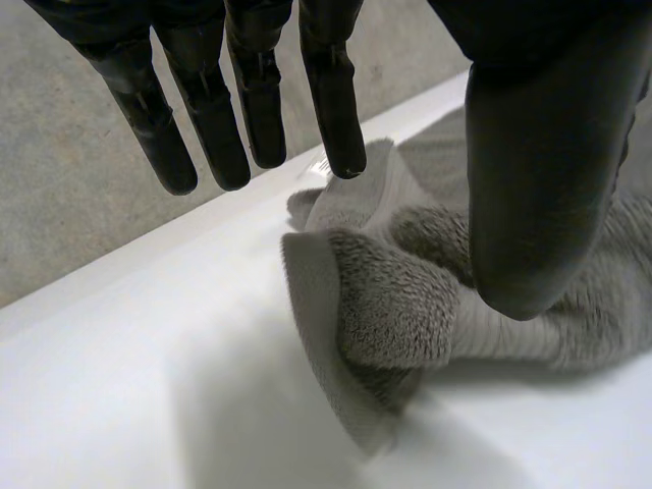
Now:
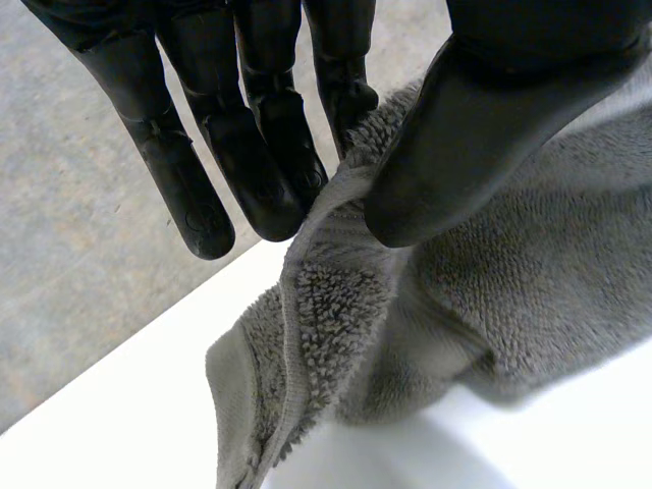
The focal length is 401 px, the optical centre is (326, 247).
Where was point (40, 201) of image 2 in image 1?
[34, 113]
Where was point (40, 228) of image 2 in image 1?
[31, 139]
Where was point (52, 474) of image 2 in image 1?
[24, 343]
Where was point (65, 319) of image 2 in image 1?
[45, 228]
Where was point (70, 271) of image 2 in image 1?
[55, 184]
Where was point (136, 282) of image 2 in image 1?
[115, 205]
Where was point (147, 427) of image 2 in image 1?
[112, 311]
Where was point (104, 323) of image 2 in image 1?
[81, 238]
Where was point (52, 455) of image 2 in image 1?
[24, 333]
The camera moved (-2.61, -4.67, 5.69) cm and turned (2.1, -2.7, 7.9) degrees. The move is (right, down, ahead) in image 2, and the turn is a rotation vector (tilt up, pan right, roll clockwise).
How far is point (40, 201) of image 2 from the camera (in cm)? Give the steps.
Match in image 1: (34, 113)
Lens distortion: small
Corrected for the turn = (34, 113) rotated by (-2.1, 2.7, -7.9) degrees = (51, 171)
Shift in y = 171 - 201 = -30 px
Pixels from centre = 171 - 247 = -76 px
Depth = (focal length * move down - pixels from centre * move ahead) / shift = (401 * (-4.67) - (-76) * 5.69) / (-30) = (-1872.67 - (-432.44)) / (-30) = -1440.23 / (-30) = 48.0 cm
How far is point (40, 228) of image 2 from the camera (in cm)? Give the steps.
Match in image 1: (31, 139)
Lens distortion: small
Corrected for the turn = (31, 139) rotated by (-2.1, 2.7, -7.9) degrees = (51, 196)
Shift in y = 196 - 228 = -32 px
Pixels from centre = 196 - 247 = -51 px
Depth = (focal length * move down - pixels from centre * move ahead) / shift = (401 * (-4.67) - (-51) * 5.69) / (-32) = (-1872.67 - (-290.19)) / (-32) = -1582.48 / (-32) = 49.5 cm
